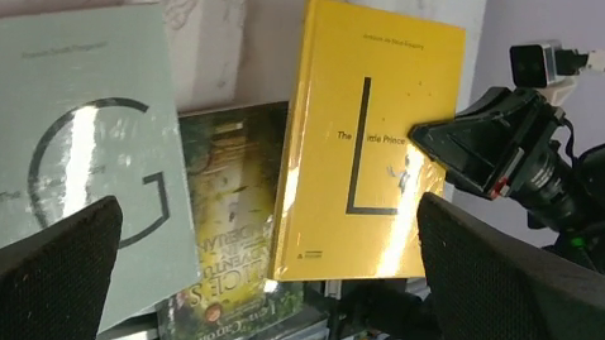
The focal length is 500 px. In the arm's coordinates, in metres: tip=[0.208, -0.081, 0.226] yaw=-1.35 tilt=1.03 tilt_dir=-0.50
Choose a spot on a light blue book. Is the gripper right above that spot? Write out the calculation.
Light blue book: pixel (44, 113)
Going straight down, the gripper lands at: (10, 125)
Error right in the picture ≈ 0.019 m
Error up in the picture ≈ 0.005 m
Picture right, in the arm's axes = (cos(yaw), sin(yaw)) = (cos(-1.35), sin(-1.35)) = (0.219, -0.976)
Picture up, in the arm's axes = (-sin(yaw), cos(yaw)) = (0.976, 0.219)
Move = error right × picture right + error up × picture up = 0.019 × (0.219, -0.976) + 0.005 × (0.976, 0.219) = (0.009, -0.017) m
Target = tip + move = (0.208, -0.081) + (0.009, -0.017) = (0.217, -0.098) m
Length of the move = √(0.009² + (-0.017)²) = 0.019 m
Lined up (within 0.02 m)? 0.019 < 0.02, so yes
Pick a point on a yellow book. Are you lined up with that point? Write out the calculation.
Yellow book: pixel (380, 71)
Going straight down, the gripper lands at: (10, 125)
Error right in the picture ≈ 0.248 m
Error up in the picture ≈ 0.022 m
Picture right, in the arm's axes = (cos(yaw), sin(yaw)) = (cos(-1.35), sin(-1.35)) = (0.219, -0.976)
Picture up, in the arm's axes = (-sin(yaw), cos(yaw)) = (0.976, 0.219)
Move = error right × picture right + error up × picture up = 0.248 × (0.219, -0.976) + 0.022 × (0.976, 0.219) = (0.076, -0.237) m
Target = tip + move = (0.208, -0.081) + (0.076, -0.237) = (0.284, -0.318) m
Length of the move = √(0.076² + (-0.237)²) = 0.249 m
Lined up (within 0.02 m)? 0.249 ≥ 0.02, so no
